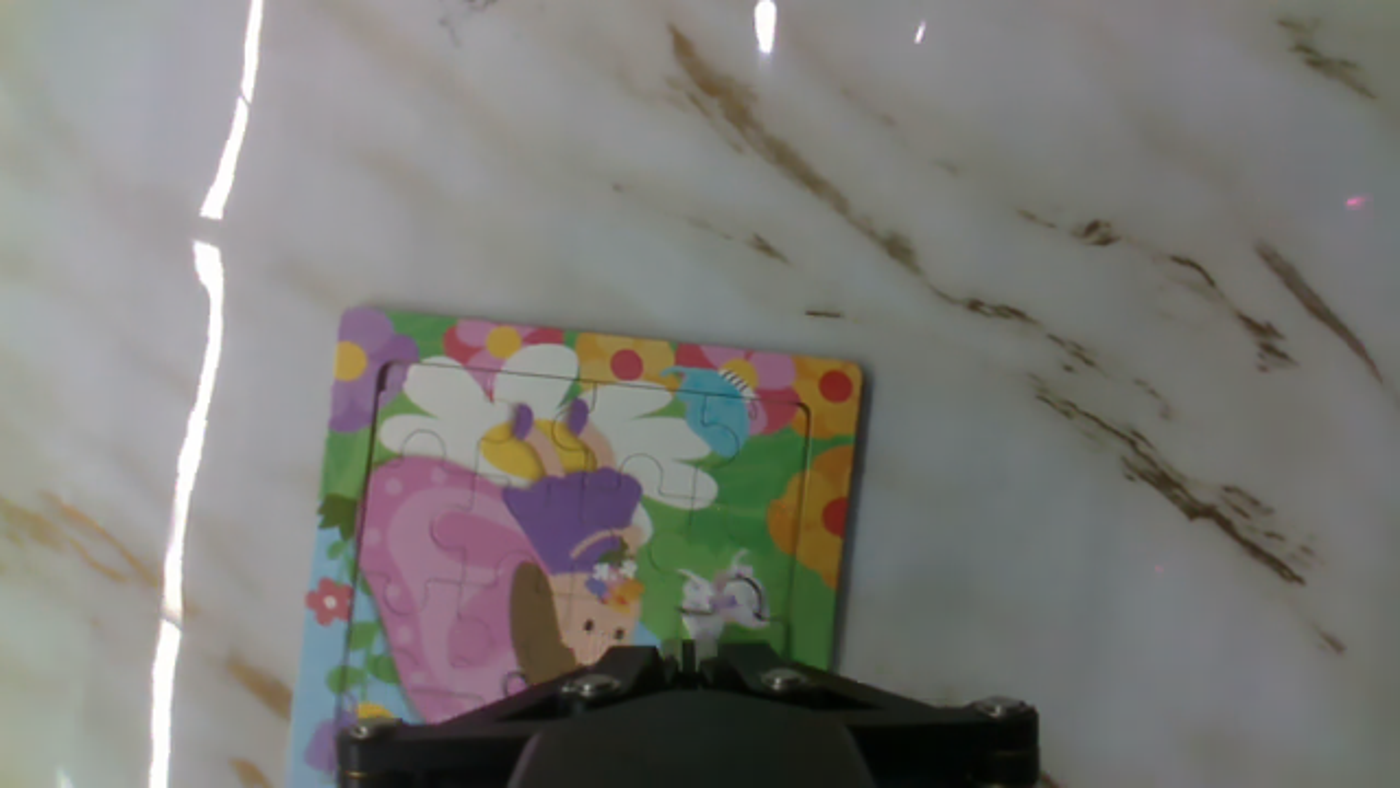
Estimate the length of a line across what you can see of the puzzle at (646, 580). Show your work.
True span ≈ 14.5 cm
Edge pixels: (318, 545), (833, 601)
Apparent span = √((833 - 318)² + (601 - 545)²) = 518 px
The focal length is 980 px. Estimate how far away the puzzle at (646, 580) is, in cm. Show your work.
Distance from the camera = focal length · true span / apparent span = 980 · 14.5 / 518 = 27.4 cm
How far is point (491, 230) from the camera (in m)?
0.278
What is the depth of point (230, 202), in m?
0.282
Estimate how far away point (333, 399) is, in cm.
27.8
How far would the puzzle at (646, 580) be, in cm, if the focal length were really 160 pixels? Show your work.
Distance from the camera = focal length · true span / apparent span = 160 · 14.5 / 518 = 4.5 cm
